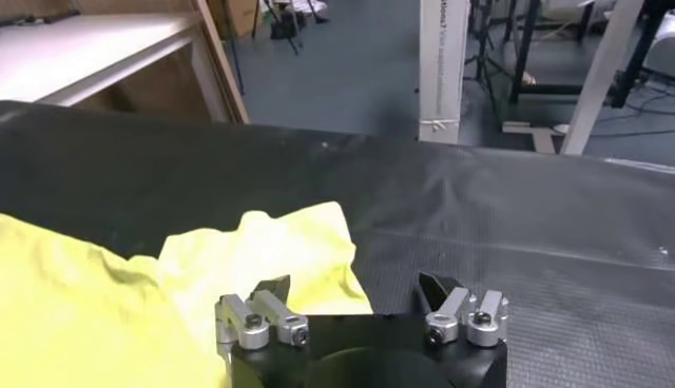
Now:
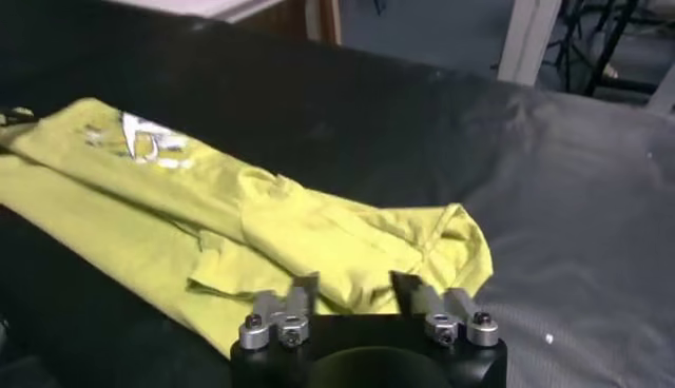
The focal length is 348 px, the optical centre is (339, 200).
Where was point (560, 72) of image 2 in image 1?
[482, 85]
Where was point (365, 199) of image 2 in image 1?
out of view
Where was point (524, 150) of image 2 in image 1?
[466, 271]
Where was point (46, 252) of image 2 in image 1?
out of view
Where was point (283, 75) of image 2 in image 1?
[102, 181]
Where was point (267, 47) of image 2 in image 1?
[93, 137]
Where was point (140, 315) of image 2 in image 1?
out of view
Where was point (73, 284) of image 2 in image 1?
out of view
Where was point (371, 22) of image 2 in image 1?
[290, 63]
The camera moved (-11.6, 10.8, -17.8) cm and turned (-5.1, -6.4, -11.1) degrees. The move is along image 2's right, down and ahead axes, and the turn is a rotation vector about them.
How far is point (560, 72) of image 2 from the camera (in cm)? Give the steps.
In image 1: (482, 85)
Lens distortion: small
Without the rotation = (482, 85) rotated by (5.1, 6.4, 11.1) degrees = (560, 79)
Parallax in y = 79 - 72 = 7 px, too small to triangulate
Estimated depth: about 205.1 cm
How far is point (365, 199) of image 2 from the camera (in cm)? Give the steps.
In image 1: out of view, so can't triangulate
Estimated depth: about 37.6 cm
